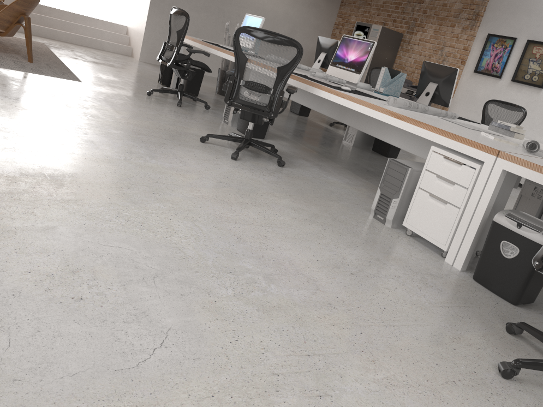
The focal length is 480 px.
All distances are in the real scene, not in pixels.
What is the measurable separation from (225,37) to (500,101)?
408cm

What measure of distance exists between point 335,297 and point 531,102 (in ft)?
21.3

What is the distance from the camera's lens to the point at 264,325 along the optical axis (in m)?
1.86

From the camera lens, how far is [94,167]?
298cm

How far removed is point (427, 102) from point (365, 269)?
3167 millimetres

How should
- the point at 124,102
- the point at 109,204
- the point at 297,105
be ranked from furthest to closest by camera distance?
1. the point at 297,105
2. the point at 124,102
3. the point at 109,204

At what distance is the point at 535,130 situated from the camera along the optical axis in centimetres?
719

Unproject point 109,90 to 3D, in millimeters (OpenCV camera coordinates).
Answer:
(-1840, -1280, 5444)

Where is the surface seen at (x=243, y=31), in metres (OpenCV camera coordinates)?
(-0.23, -1.41, 3.89)

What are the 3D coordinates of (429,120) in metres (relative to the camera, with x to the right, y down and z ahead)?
(1.18, -0.62, 3.57)

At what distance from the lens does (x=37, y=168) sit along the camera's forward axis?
8.90ft

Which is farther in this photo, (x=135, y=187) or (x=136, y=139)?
(x=136, y=139)

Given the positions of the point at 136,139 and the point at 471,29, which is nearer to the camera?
the point at 136,139

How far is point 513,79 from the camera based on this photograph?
294 inches

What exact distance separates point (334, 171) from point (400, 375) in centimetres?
302

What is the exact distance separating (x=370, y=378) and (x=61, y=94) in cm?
411

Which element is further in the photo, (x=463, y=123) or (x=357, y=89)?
(x=357, y=89)

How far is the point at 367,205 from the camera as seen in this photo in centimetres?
384

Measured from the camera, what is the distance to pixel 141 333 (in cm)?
163

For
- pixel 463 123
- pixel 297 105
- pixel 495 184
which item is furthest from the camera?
pixel 297 105

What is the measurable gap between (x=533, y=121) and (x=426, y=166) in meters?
5.03

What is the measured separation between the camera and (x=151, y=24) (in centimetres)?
886

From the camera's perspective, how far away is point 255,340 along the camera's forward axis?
5.78ft
